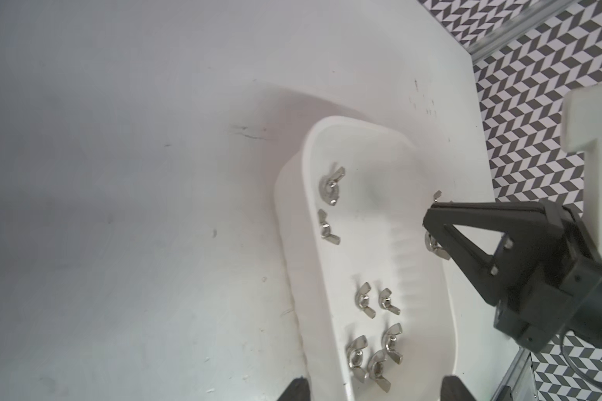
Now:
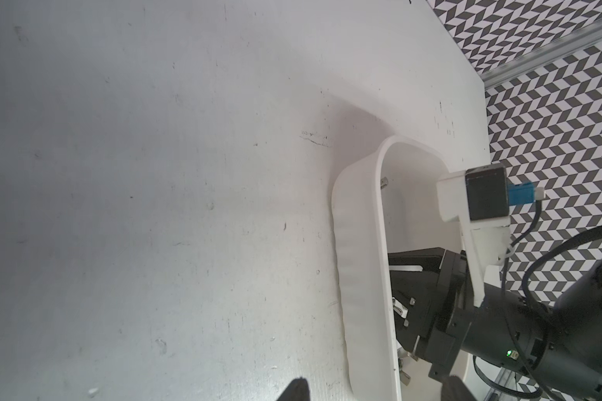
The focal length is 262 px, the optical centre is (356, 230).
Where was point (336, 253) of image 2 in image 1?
[286, 255]
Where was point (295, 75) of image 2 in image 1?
[217, 64]
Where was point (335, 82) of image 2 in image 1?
[273, 67]
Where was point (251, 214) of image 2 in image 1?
[166, 223]
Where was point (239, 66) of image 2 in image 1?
[136, 58]
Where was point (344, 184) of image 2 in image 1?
[282, 178]
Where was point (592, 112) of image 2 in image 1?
[594, 70]
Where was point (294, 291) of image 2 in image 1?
[233, 303]
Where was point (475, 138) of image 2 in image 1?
[465, 116]
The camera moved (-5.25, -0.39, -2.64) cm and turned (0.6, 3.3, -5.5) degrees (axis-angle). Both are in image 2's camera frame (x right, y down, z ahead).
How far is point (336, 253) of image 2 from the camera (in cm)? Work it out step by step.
Match in image 1: (286, 255)
Lens distortion: small
With the camera's turn undone = (286, 255) rotated by (-0.6, -3.3, 5.5) degrees = (267, 251)
Parallax in x = 267 − 336 = -69 px
Pixels from centre = 267 − 356 = -89 px
Depth = (focal length × move right − pixels from centre × move ahead) / parallax = (262 × (-5.25) − (-89) × (-2.64)) / (-69) = (-1375.5 − 234.96) / (-69) = -1610.46 / (-69) = 23.3 cm
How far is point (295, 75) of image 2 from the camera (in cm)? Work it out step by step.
Match in image 1: (217, 64)
Lens distortion: small, but non-square pixels can throw off triangulation
Estimated depth ≈ 21.6 cm
